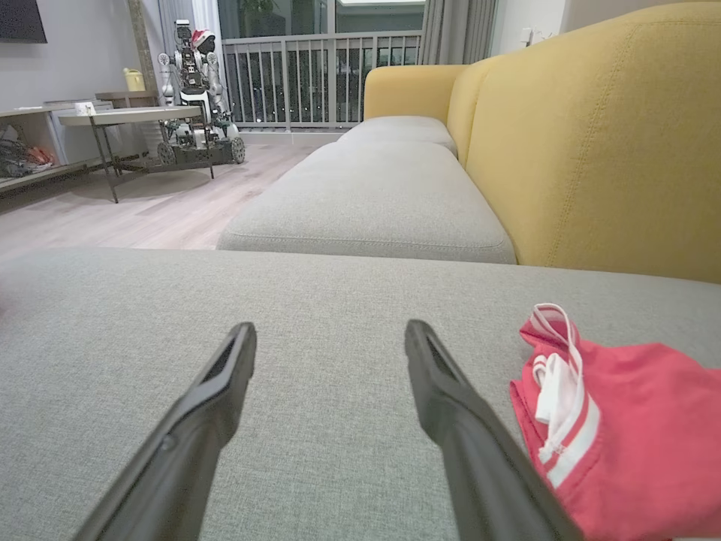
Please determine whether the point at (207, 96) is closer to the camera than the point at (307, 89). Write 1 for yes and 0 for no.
1
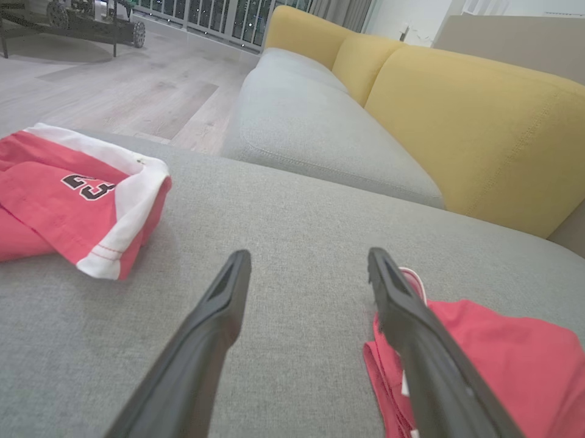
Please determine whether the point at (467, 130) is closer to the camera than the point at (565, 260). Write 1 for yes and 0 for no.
0
